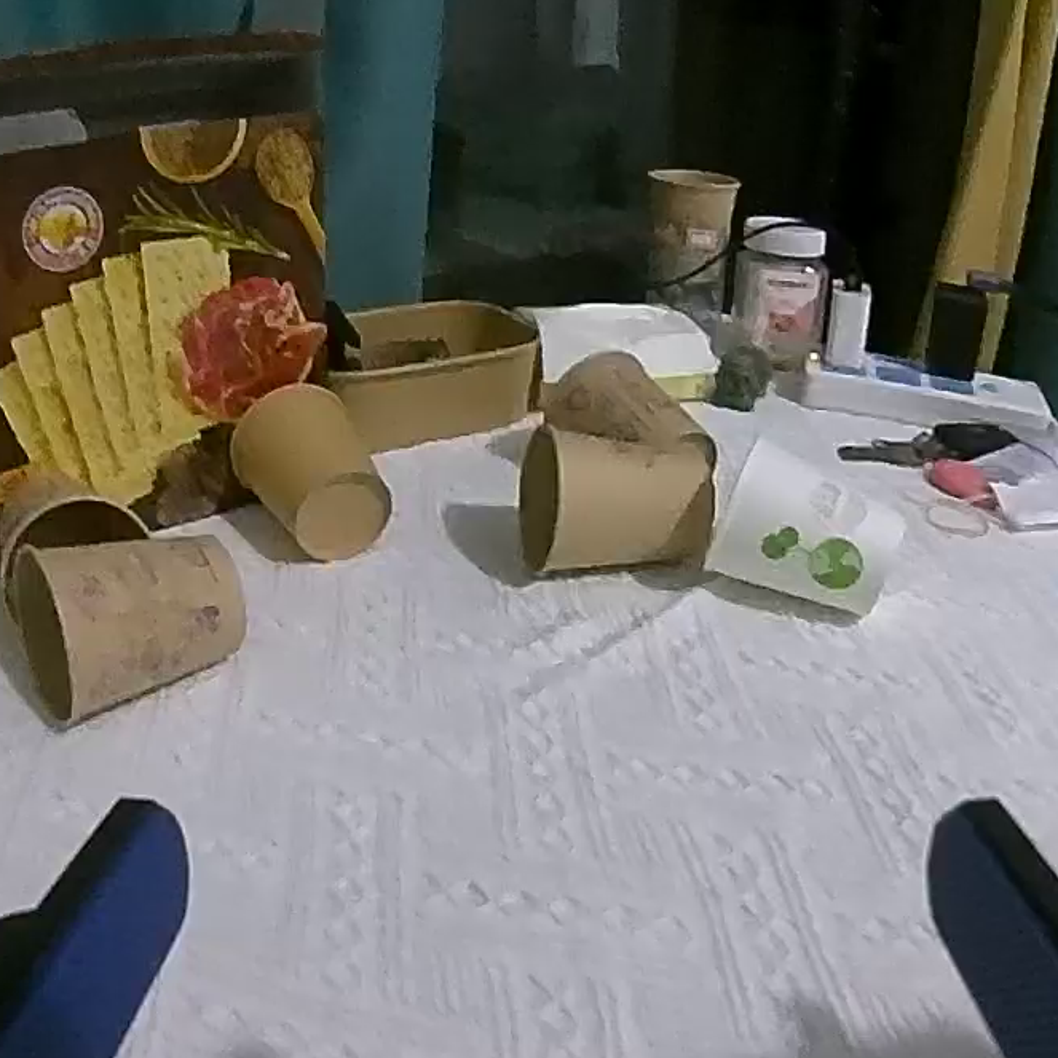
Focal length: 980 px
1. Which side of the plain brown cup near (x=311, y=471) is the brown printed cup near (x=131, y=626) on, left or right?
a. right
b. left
b
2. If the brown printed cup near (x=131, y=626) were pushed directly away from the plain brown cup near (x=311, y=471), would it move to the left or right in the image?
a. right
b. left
b
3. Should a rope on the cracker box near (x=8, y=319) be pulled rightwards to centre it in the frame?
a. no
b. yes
b
